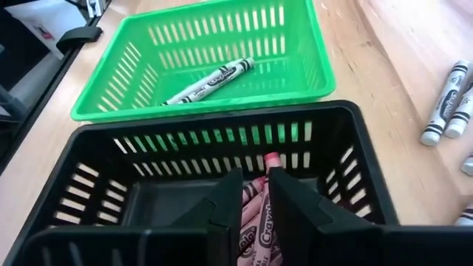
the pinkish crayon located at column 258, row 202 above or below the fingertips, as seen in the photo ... below
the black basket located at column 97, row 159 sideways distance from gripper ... left by 9.4 cm
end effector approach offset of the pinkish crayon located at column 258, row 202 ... 1.6 cm
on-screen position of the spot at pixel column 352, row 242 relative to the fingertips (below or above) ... below
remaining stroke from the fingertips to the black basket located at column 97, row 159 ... 3.3 cm
